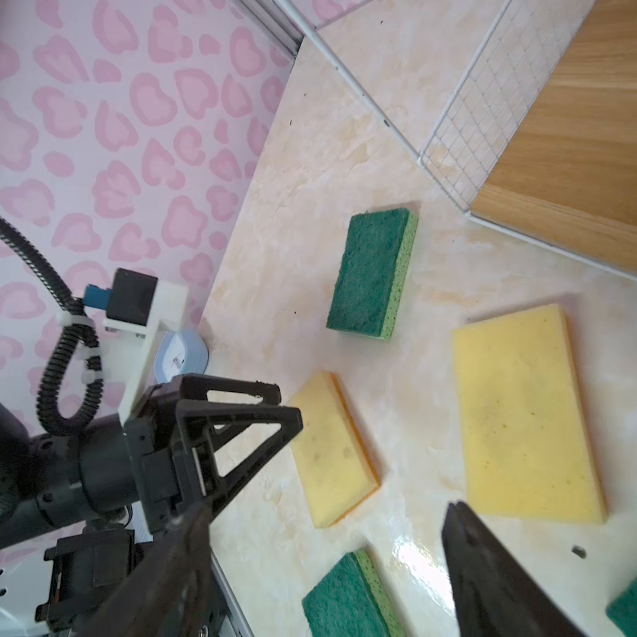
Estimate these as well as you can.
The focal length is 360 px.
Moving straight along its axis, the tool tip reaches the level of the central yellow sponge at (527, 416) after 10cm.
